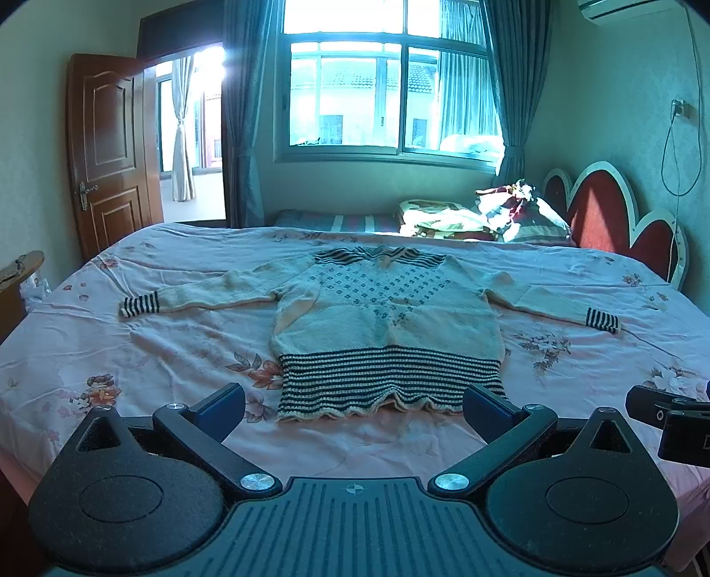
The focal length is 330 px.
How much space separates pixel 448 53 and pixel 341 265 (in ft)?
7.323

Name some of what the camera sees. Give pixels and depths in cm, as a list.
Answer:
- pink floral bed sheet (132, 355): 45.4 cm
- bundled quilt (488, 218): 191.1 cm
- open wooden door (106, 150): 169.5 cm
- small cream knitted sweater (381, 310): 59.2 cm
- red headboard (612, 213): 143.1 cm

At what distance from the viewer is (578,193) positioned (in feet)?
5.756

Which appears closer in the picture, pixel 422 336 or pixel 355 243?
pixel 422 336

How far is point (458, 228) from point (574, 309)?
1212 mm

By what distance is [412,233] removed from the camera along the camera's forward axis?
181.3 centimetres

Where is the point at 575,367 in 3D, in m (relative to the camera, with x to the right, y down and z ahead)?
(0.370, 0.101, 0.461)

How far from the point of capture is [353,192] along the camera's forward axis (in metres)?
2.318

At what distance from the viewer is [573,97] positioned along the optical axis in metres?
1.619

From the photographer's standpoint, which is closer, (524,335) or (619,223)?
(524,335)

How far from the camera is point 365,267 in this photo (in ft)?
2.476

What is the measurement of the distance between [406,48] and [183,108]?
2940mm

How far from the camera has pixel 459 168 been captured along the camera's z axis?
2.245 m

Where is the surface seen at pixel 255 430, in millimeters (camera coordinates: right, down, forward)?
(-118, 146, 362)

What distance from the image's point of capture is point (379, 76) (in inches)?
79.68

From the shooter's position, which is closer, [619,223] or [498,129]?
[619,223]

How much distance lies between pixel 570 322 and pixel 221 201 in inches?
147.52

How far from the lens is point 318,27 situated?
70.58 inches
